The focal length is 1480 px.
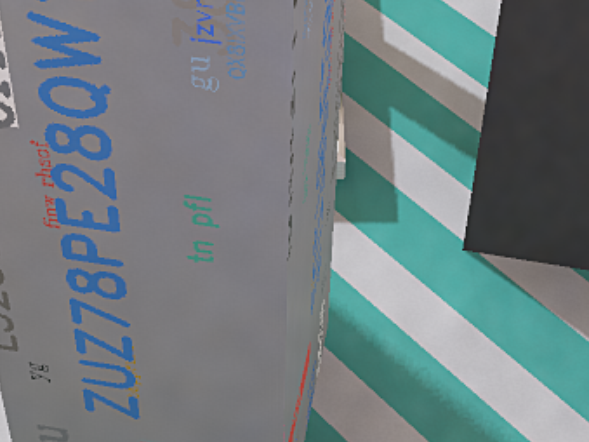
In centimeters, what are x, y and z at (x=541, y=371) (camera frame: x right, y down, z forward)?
(6.8, 4.1, 41.1)

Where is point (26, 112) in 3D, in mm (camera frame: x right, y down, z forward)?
(-49, -20, 267)

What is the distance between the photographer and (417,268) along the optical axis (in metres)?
0.434

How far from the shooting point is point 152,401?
330mm

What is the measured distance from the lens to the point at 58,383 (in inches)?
13.07

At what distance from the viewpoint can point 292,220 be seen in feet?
0.931

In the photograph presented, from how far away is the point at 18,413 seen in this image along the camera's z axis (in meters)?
0.344

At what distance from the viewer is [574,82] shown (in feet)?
1.256

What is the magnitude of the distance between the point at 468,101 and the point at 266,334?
19.7 cm

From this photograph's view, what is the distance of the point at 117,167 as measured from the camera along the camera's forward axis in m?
0.274

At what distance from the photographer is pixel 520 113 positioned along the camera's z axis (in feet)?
1.294

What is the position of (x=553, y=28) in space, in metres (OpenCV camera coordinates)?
(0.065, -0.048, 0.371)

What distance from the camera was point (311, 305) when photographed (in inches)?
13.98
